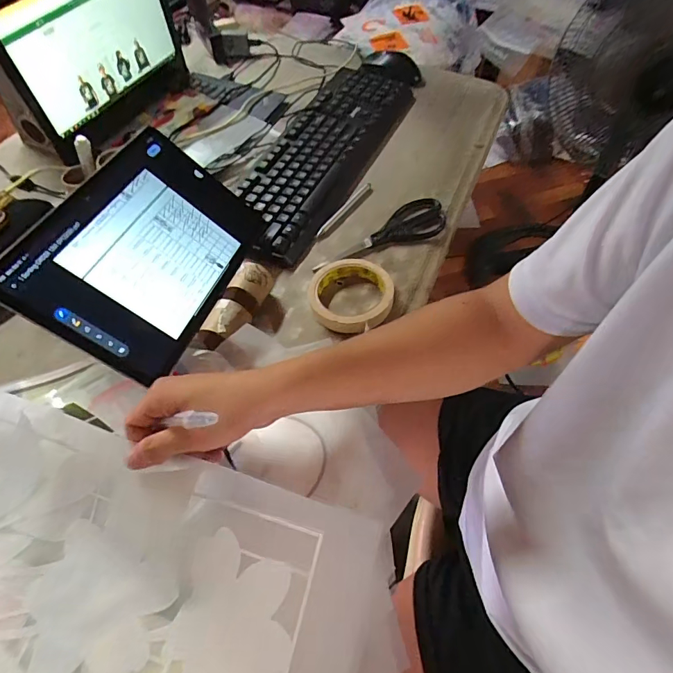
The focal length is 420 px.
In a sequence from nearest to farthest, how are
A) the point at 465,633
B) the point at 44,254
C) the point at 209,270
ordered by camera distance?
the point at 44,254
the point at 209,270
the point at 465,633

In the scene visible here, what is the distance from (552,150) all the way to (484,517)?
1.873 meters

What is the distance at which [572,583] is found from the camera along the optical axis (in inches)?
12.89

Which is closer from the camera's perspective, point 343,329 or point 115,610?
point 115,610

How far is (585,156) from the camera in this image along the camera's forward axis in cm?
185.6

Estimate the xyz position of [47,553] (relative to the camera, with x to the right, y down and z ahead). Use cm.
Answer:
(-23.1, 17.3, 33.9)

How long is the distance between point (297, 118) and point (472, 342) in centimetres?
51.1

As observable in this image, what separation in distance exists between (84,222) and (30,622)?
33.3 cm

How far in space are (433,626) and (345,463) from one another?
298 mm

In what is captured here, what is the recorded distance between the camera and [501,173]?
1.835m

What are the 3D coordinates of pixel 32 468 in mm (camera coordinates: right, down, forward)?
(-260, 113, 363)

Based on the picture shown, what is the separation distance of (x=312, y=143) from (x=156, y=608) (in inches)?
23.78

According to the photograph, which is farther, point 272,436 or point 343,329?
point 343,329

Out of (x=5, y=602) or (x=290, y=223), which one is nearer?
(x=5, y=602)

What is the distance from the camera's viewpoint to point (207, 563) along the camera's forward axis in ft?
1.041

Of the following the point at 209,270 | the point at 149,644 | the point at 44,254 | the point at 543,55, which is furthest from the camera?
the point at 543,55

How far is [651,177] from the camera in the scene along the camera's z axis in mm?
250

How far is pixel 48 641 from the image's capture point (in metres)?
0.310

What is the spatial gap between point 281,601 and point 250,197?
1.550ft

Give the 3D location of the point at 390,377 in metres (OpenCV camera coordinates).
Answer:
(0.046, 0.034, 0.357)

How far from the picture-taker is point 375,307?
47.3 centimetres

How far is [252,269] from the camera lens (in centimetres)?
47.8

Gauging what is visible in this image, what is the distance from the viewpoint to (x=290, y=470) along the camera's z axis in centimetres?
37.9
